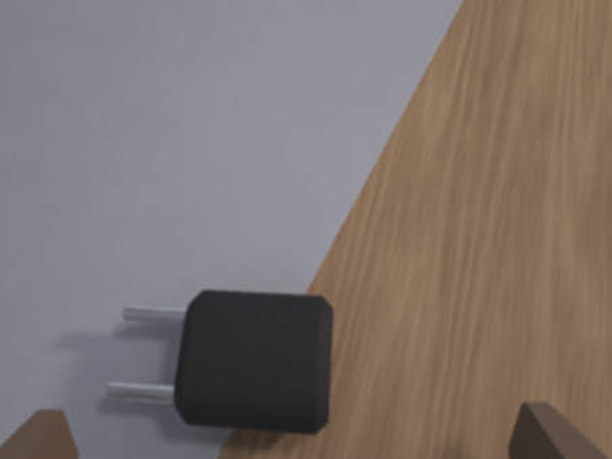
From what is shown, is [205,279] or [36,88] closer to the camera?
[205,279]

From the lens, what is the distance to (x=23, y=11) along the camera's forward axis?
0.595 ft

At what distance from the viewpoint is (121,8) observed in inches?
7.06

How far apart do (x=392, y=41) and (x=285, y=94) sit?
0.135 ft

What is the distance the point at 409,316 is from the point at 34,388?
101 millimetres

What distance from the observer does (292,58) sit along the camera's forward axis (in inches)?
6.54

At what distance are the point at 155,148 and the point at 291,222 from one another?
0.051m

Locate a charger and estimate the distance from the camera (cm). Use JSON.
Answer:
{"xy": [244, 361], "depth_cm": 10.8}

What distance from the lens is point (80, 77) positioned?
16.7 centimetres

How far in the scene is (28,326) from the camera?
13.3cm

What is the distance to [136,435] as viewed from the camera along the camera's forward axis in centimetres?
12.0

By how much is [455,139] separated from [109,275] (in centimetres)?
11.1

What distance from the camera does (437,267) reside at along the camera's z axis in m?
0.136

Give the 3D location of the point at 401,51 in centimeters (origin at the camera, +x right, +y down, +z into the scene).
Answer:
(3.2, -5.9, 16.5)

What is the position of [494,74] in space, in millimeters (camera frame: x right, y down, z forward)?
(61, -50, 161)

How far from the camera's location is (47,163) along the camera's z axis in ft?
0.505

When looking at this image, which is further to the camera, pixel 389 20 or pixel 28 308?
pixel 389 20
